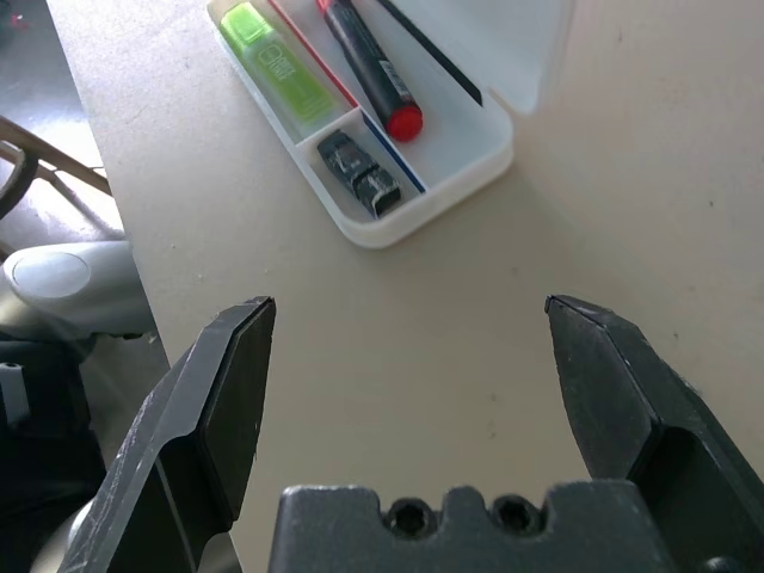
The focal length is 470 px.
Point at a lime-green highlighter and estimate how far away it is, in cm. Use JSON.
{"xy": [277, 71], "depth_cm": 25.1}
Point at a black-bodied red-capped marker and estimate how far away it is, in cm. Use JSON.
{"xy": [386, 90], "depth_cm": 22.6}
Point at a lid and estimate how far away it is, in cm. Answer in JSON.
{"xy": [505, 44], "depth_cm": 19.0}
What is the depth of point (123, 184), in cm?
26.4
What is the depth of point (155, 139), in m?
0.273
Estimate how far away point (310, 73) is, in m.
0.248
